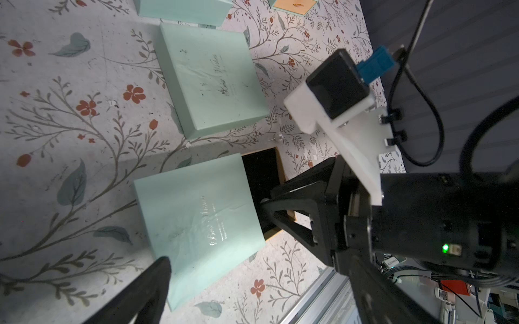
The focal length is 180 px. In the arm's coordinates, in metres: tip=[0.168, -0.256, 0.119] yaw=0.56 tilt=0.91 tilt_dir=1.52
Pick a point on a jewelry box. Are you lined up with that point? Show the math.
Jewelry box: pixel (196, 224)
Where the gripper would land if lowered vertically: (211, 246)
Error right in the image ≈ -0.012 m
Error up in the image ≈ 0.016 m
Image right, in the arm's axes = (cos(yaw), sin(yaw)) = (cos(0.56), sin(0.56)) = (0.847, 0.531)
Image up, in the arm's axes = (-sin(yaw), cos(yaw)) = (-0.531, 0.847)
Move = error right * image right + error up * image up = -0.012 * (0.847, 0.531) + 0.016 * (-0.531, 0.847) = (-0.019, 0.007) m
Goal = tip + move = (0.168, -0.256) + (-0.019, 0.007) = (0.149, -0.249) m
Distance to move = sqrt((-0.019)^2 + 0.007^2) = 0.02025 m
Lined up (within 0.02 m)? 0.02025 >= 0.02, so no
